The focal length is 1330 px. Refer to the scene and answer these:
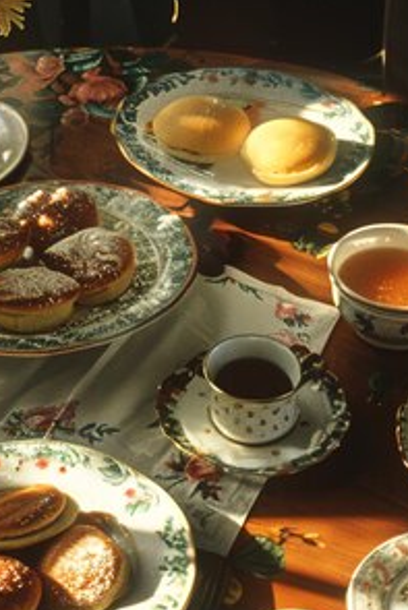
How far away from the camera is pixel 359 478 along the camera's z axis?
3.82 feet

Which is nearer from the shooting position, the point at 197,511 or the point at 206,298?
the point at 197,511

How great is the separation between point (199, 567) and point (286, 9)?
7.07ft

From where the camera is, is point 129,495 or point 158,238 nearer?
point 129,495

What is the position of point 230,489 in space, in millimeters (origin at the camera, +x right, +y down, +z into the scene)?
(23, 158, 1142)

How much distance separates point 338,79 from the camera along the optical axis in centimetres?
171

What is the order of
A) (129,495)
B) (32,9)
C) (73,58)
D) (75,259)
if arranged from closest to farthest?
(129,495) → (75,259) → (73,58) → (32,9)

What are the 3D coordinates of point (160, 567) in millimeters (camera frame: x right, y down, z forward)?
(-34, 204, 1036)

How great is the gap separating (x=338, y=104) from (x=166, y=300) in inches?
17.9

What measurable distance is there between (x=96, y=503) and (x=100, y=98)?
71 cm

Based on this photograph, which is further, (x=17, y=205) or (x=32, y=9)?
(x=32, y=9)

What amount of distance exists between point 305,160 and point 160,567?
0.60 meters

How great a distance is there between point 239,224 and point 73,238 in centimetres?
23

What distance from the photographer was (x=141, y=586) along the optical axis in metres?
1.02

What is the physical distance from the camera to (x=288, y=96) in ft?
5.39

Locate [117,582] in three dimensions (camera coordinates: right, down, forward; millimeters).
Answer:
(-66, 209, 1005)

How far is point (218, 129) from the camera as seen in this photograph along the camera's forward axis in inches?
60.1

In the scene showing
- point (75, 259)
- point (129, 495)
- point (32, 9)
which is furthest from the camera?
point (32, 9)

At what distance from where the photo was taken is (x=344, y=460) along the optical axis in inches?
46.5

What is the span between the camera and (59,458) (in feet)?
3.71

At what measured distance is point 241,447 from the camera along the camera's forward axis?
1177 mm

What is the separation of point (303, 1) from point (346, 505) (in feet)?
6.75

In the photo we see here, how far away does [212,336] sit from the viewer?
1328 millimetres
